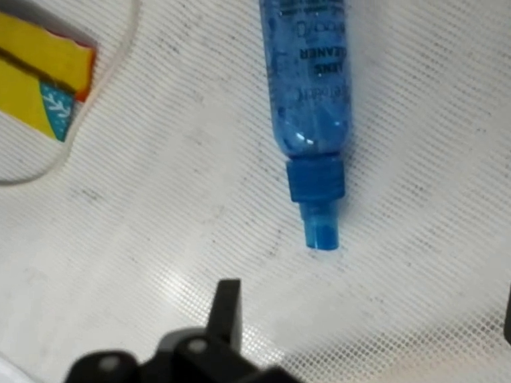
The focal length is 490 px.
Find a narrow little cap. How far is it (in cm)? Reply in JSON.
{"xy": [320, 226], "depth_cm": 20.5}
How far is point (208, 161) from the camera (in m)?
0.222
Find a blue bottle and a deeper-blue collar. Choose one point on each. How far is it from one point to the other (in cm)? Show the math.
Blue bottle: at (309, 100), depth ≈ 18.5 cm
Deeper-blue collar: at (316, 180), depth ≈ 19.5 cm
Gap across the image ≈ 2.9 cm
Depth gap = 19.5 - 18.5 = 1.0 cm
Straight-line distance = √(gap across the image² + depth gap²) = √(2.9² + 1.0²) = 3.1 cm
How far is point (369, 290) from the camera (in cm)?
22.0
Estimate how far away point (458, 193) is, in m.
0.201
